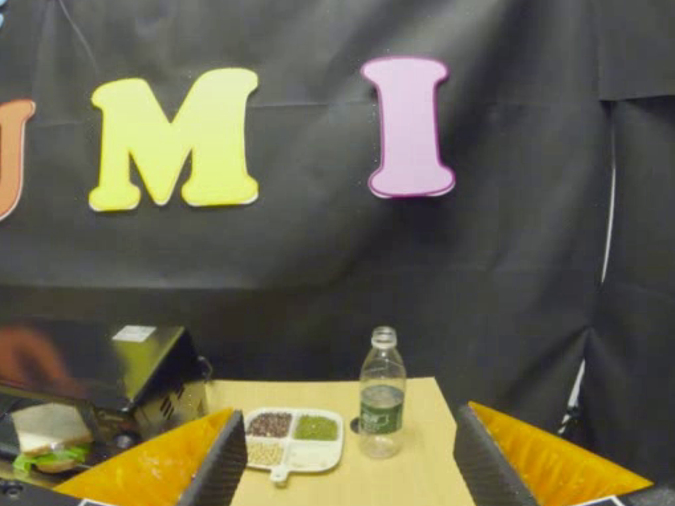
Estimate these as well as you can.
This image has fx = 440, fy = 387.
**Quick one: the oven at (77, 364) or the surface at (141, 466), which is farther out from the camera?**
oven at (77, 364)

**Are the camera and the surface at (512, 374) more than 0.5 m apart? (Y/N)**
Y

